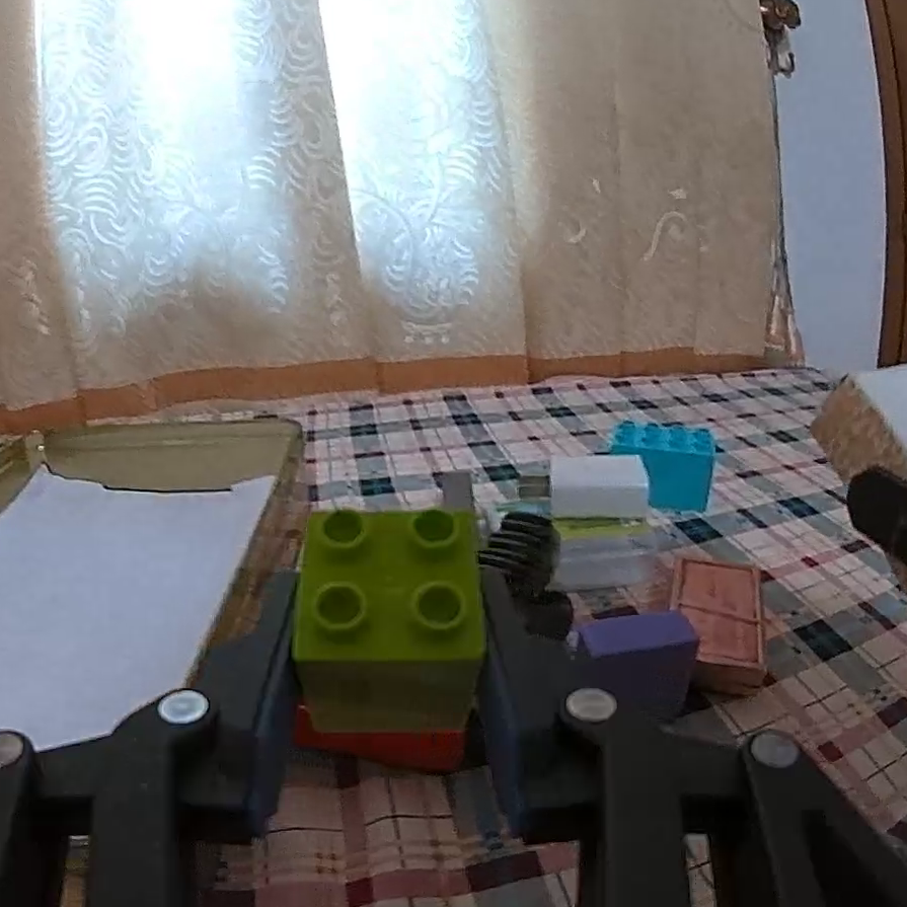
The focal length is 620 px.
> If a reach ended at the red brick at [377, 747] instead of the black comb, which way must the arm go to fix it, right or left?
right
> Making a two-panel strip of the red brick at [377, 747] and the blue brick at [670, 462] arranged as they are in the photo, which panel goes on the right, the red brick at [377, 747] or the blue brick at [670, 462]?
the blue brick
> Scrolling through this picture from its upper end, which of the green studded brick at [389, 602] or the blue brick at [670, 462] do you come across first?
the blue brick
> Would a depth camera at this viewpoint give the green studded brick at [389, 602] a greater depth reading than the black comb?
no
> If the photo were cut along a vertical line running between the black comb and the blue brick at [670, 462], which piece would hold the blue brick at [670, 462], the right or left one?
right
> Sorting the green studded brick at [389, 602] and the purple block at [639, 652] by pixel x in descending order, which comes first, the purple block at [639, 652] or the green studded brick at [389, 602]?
the purple block
